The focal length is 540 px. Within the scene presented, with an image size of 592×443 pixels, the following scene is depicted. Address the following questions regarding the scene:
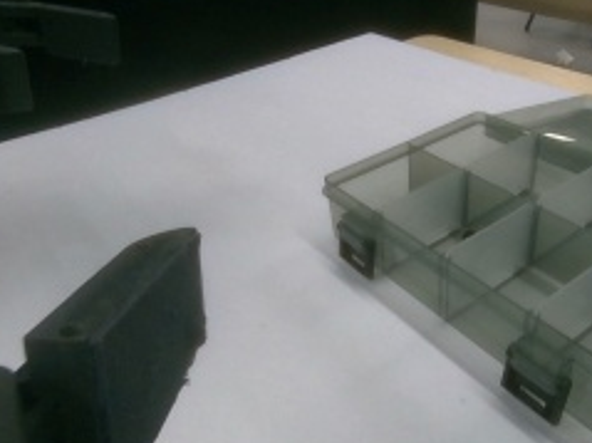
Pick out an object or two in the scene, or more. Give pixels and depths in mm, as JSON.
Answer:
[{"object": "box", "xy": [526, 221], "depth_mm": 254}]

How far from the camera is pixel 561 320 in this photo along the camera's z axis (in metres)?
0.211

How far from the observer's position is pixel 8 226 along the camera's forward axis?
1.266 ft

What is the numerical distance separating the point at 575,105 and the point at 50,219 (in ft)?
1.298

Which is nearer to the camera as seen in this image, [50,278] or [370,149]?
[50,278]

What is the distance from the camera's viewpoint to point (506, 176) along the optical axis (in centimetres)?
31.3

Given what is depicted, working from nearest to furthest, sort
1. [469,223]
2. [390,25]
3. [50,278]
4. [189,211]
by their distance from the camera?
[469,223] → [50,278] → [189,211] → [390,25]

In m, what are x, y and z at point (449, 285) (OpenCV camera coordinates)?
(0.068, 0.029, 0.233)

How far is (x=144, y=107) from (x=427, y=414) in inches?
16.31

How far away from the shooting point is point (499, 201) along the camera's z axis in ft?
0.905

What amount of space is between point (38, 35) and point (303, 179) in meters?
0.180

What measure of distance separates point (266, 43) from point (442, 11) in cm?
50.9

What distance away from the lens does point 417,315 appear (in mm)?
261

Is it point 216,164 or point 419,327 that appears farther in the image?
point 216,164

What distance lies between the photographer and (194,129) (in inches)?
18.78

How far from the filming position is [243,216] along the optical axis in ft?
1.170

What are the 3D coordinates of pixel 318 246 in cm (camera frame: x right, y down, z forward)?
(1.4, 1.5, 32.0)

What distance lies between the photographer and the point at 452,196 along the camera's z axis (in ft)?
0.954
